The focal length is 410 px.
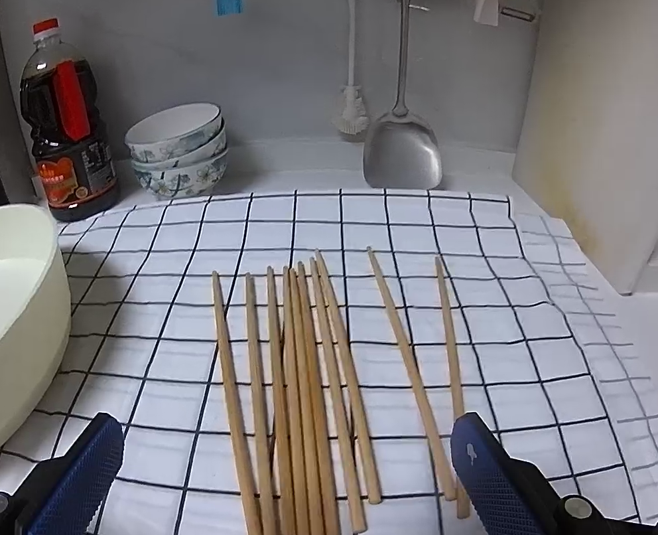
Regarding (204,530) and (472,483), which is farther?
(204,530)

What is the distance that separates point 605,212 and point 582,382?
0.704 ft

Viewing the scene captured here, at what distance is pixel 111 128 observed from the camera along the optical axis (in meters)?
0.487

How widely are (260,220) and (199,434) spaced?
23.8cm

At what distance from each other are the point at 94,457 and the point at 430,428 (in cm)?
19.8

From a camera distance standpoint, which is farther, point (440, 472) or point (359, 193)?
point (359, 193)

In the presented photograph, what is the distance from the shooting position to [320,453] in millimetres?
214

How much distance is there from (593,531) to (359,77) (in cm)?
51.8

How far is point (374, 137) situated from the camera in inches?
17.59

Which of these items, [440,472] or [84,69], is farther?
[84,69]

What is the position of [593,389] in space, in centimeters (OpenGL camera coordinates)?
(20.1, -8.3, -24.9)

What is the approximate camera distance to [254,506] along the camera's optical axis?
0.185 metres

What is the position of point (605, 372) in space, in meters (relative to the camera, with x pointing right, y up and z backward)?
(0.224, -0.075, -0.265)

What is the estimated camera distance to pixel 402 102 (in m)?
0.449

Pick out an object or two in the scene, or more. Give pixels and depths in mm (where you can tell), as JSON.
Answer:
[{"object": "hanging steel spatula", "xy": [402, 141], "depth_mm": 446}, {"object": "white cutting board", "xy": [624, 94]}, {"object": "soy sauce bottle", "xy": [67, 127], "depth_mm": 383}]

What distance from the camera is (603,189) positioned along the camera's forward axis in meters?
0.368

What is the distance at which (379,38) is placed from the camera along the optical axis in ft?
1.479

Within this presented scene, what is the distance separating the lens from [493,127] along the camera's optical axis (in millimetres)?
531
